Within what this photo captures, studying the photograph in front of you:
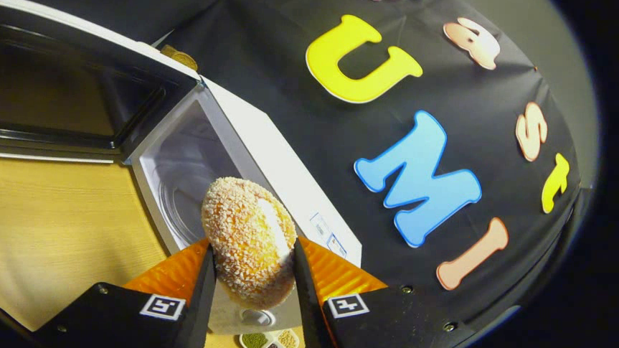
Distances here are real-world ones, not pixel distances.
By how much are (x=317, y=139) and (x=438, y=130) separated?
0.373 m

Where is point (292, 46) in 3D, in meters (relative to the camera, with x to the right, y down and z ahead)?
(-0.034, -0.458, 0.630)

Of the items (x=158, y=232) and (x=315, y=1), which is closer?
(x=158, y=232)

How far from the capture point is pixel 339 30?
0.602 meters

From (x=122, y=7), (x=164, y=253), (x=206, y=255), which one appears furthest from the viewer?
(x=122, y=7)

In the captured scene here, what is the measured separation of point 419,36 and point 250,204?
2.624 feet

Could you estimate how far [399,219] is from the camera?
24.50 inches

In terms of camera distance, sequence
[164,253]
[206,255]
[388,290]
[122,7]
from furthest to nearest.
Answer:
[122,7] → [164,253] → [206,255] → [388,290]

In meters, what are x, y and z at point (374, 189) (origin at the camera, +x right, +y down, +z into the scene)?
(0.186, 0.053, 0.633)

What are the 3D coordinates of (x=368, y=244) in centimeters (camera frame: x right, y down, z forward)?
(18.0, 23.3, 63.4)

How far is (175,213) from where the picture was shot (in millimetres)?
328

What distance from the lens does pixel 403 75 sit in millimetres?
591

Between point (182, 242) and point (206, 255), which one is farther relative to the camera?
point (182, 242)

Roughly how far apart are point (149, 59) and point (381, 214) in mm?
653

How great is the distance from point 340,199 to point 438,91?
477mm

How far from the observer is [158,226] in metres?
0.310

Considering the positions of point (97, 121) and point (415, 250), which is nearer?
point (97, 121)

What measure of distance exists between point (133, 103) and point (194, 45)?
57.7cm

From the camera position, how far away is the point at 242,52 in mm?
650

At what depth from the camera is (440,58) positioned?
1.867 feet

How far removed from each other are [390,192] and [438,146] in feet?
0.686

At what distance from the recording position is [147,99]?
250 mm

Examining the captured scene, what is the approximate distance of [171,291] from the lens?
0.242ft
